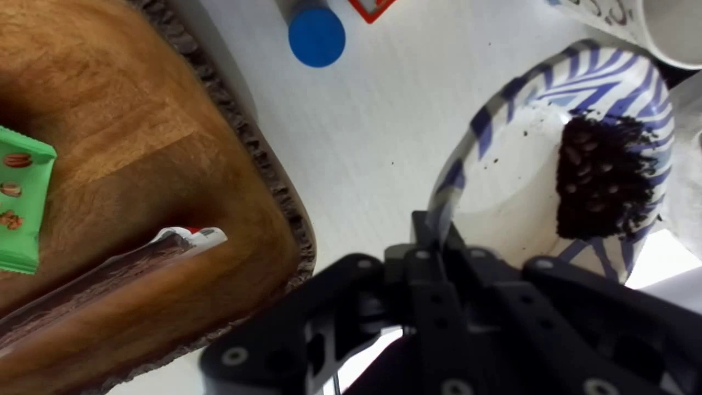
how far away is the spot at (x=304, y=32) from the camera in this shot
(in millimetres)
207 millimetres
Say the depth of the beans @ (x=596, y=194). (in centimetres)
19.8 centimetres
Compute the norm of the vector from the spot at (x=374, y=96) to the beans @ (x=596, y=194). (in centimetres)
15.6 centimetres
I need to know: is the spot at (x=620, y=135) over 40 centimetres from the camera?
no
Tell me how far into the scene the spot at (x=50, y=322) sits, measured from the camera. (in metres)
0.320 metres
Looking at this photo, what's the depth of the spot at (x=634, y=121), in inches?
6.8 inches
